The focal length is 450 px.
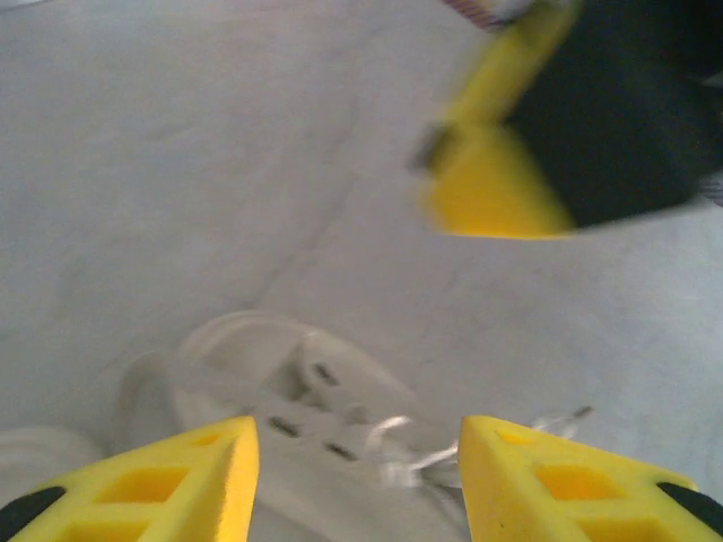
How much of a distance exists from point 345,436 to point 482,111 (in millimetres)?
162

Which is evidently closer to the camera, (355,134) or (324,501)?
(324,501)

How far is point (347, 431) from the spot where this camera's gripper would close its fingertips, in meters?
0.128

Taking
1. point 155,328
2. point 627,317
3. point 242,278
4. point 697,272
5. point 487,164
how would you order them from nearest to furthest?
point 487,164
point 155,328
point 242,278
point 627,317
point 697,272

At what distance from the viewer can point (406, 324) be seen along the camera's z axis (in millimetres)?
321

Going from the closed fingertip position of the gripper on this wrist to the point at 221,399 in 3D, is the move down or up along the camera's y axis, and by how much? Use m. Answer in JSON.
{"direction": "down", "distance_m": 0.028}

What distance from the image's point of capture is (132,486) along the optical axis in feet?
0.233

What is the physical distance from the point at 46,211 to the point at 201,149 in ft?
0.387

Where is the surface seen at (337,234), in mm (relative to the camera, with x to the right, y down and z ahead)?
(-14, -30, 346)

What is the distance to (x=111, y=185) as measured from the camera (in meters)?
0.320

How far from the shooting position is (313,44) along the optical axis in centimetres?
45.5

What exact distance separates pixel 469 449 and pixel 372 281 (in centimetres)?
24.7

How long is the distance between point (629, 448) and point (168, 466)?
34.7cm

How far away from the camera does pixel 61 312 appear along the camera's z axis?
0.269 m

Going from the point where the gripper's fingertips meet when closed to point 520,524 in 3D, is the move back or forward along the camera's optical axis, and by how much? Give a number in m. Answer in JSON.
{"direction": "back", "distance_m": 0.030}

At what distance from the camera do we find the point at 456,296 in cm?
34.3

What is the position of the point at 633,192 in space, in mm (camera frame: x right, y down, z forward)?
(64, -18, 101)

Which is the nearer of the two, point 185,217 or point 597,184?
point 597,184

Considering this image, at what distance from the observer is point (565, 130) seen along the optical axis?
0.098m

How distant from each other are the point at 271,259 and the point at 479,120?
23.4 centimetres

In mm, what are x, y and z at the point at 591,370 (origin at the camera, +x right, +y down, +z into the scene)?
(182, 76, 340)

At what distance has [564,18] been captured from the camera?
0.294 feet

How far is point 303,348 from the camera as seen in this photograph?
243mm

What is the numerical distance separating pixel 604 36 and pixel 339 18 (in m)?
0.470

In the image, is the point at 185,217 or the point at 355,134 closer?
the point at 185,217

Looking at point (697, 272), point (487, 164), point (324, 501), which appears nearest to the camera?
point (487, 164)

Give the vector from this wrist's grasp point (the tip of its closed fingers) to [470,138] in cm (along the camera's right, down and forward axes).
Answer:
(2.7, -6.7, 1.3)
